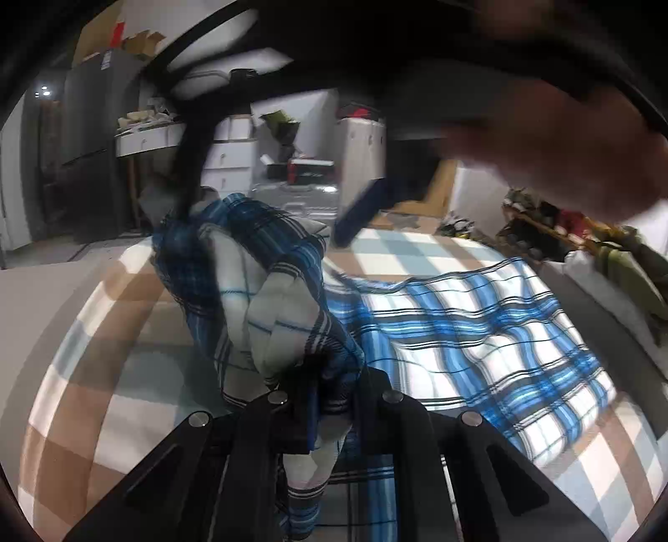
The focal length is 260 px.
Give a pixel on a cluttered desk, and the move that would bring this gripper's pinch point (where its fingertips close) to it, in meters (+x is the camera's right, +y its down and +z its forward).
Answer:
(224, 154), offset (-0.675, -0.820, 1.174)

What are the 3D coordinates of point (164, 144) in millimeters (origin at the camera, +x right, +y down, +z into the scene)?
(-1056, -864, 1150)

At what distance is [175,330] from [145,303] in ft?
0.222

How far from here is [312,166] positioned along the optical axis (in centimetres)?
123.9

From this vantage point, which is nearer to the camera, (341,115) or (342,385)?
(342,385)

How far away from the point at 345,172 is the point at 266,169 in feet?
1.547

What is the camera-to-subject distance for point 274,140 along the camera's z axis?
62.29 inches

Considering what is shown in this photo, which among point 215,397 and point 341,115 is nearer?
point 215,397

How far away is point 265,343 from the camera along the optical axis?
0.305ft

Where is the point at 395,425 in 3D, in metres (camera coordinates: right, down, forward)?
(0.017, 0.041, 0.068)

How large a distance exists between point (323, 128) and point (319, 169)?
28.47 inches

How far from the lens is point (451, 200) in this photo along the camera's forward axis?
2.231 meters

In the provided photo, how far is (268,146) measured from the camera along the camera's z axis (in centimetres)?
160.6

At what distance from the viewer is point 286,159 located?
5.397 ft

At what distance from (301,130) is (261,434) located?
202.7 centimetres

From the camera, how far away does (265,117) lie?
4.708ft

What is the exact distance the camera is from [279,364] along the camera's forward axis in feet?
0.305

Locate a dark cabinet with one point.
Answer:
[83,141]

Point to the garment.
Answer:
(276, 300)

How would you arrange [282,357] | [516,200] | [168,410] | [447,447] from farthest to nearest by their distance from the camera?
[516,200] → [168,410] → [282,357] → [447,447]
